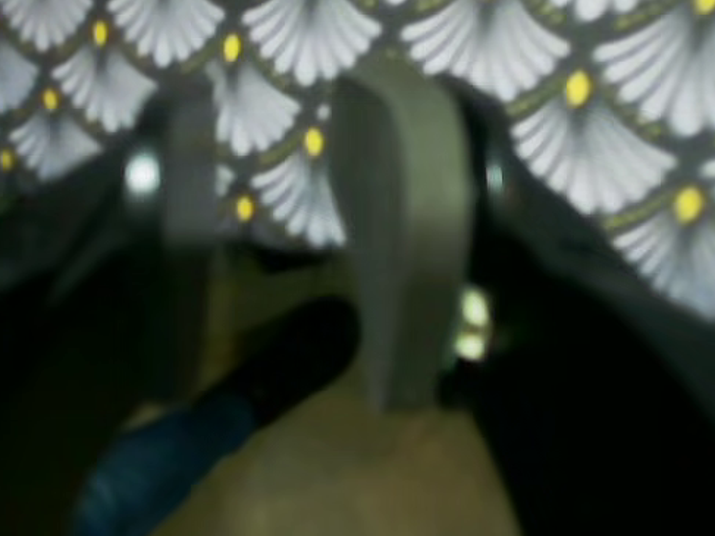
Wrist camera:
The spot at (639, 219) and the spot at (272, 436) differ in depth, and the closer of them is the spot at (639, 219).
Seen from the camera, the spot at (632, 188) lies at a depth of sixteen centimetres.
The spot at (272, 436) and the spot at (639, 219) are one hundred nineteen centimetres apart.
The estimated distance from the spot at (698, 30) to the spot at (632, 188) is three centimetres.
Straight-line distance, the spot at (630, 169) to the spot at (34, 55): fifteen centimetres.
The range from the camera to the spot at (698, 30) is fifteen centimetres.
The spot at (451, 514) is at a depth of one hundred twenty centimetres.
